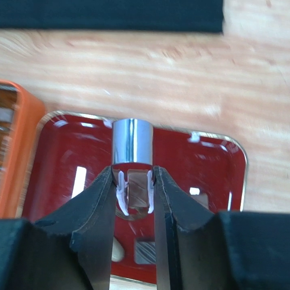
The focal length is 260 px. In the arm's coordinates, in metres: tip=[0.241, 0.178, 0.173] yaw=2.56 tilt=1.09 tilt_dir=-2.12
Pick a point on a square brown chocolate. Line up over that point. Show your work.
Square brown chocolate: pixel (138, 194)
Spot straight below the gripper: (132, 173)
Offset right in the picture: about 0.004 m
Offset up in the picture: about -0.012 m
Picture right, in the arm's axes = (cos(yaw), sin(yaw)) = (cos(2.56), sin(2.56)) = (-0.836, 0.549)
Picture up, in the arm's axes = (-sin(yaw), cos(yaw)) = (-0.549, -0.836)
Move = offset right * picture right + offset up * picture up = 0.004 * (-0.836, 0.549) + (-0.012) * (-0.549, -0.836) = (0.003, 0.012) m
Goal = tip + move = (0.241, 0.178) + (0.003, 0.012) = (0.244, 0.190) m
Length of the move = sqrt(0.003^2 + 0.012^2) = 0.012 m
Lined up before moving (within 0.02 m)? 0.012 < 0.02, so yes
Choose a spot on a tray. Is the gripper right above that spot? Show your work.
Tray: pixel (217, 163)
Spot straight below the gripper: (132, 173)
Offset right in the picture: about 0.083 m
Offset up in the picture: about 0.025 m
Picture right, in the arm's axes = (cos(yaw), sin(yaw)) = (cos(2.56), sin(2.56)) = (-0.836, 0.549)
Picture up, in the arm's axes = (-sin(yaw), cos(yaw)) = (-0.549, -0.836)
Move = offset right * picture right + offset up * picture up = 0.083 * (-0.836, 0.549) + 0.025 * (-0.549, -0.836) = (-0.083, 0.025) m
Goal = tip + move = (0.241, 0.178) + (-0.083, 0.025) = (0.158, 0.203) m
Length of the move = sqrt((-0.083)^2 + 0.025^2) = 0.087 m
Lined up (within 0.02 m)? 0.087 >= 0.02, so no
